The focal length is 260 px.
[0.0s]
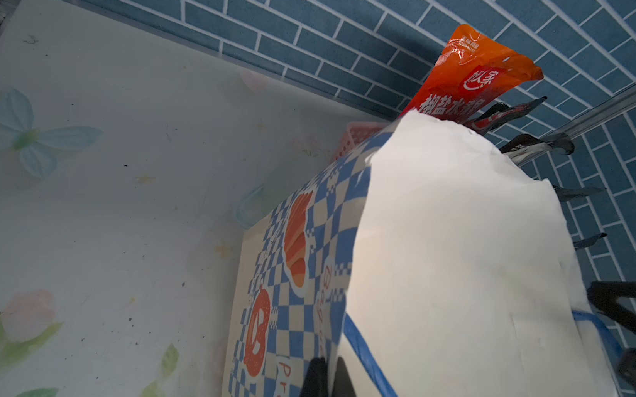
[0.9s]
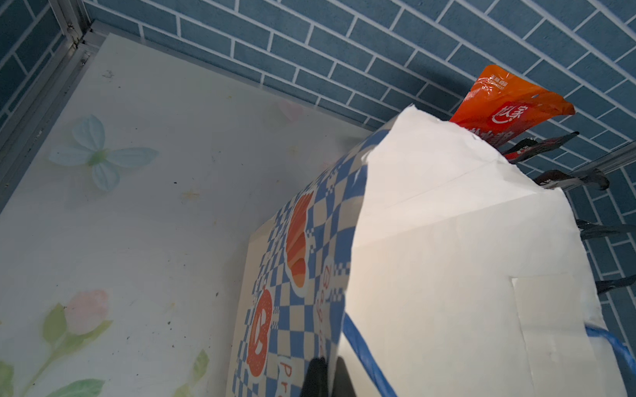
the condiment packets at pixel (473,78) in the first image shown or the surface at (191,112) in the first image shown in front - The condiment packets at pixel (473,78) in the first image shown.
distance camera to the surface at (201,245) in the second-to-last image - 356 mm.
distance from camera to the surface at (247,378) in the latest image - 165 mm.
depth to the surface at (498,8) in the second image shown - 421 mm.
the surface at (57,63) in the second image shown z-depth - 446 mm.
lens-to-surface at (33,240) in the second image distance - 313 mm.
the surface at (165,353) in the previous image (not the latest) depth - 297 mm.
